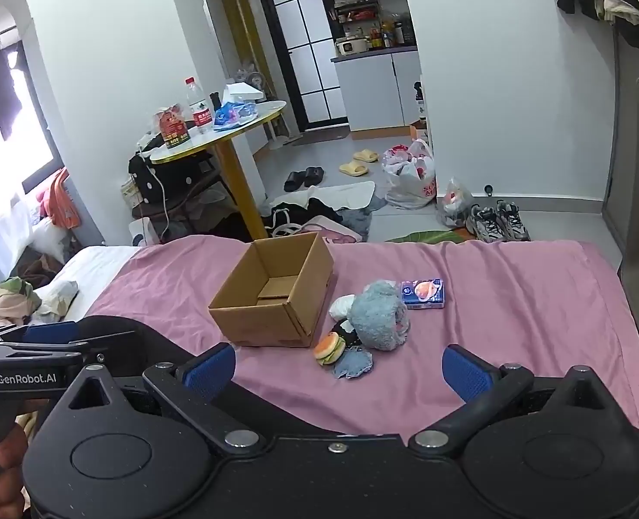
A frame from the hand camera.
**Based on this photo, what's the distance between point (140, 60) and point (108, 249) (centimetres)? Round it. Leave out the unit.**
112

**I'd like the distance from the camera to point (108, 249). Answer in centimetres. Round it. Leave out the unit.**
109

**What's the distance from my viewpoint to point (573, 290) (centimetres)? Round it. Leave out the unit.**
40

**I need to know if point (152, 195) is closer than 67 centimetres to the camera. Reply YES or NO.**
NO.

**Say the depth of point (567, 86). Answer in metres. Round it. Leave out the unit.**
0.88

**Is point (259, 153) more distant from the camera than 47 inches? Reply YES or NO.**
YES.

